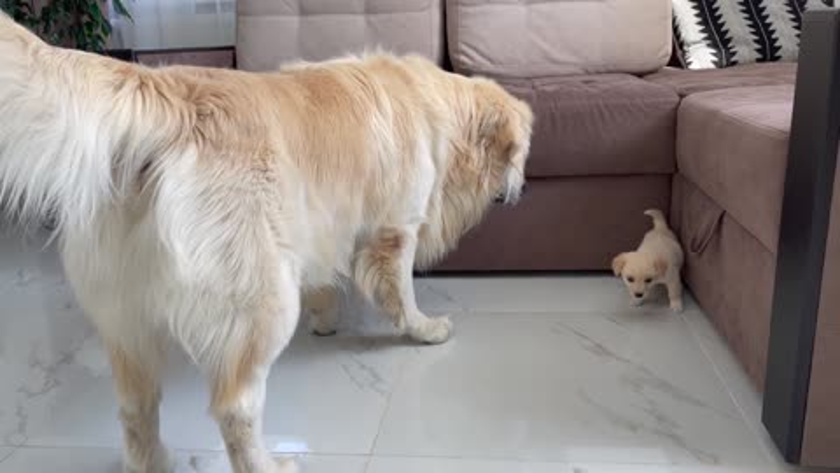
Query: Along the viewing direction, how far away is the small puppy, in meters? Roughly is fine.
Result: ~2.9 m
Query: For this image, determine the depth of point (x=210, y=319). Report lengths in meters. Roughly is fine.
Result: ~2.1 m
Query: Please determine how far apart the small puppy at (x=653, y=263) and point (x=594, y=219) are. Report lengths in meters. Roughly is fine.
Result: ~0.3 m
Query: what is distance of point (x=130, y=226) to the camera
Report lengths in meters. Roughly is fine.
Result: ~2.1 m
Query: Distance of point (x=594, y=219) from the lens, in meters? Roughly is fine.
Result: ~3.2 m
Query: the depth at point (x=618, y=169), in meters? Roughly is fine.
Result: ~3.1 m
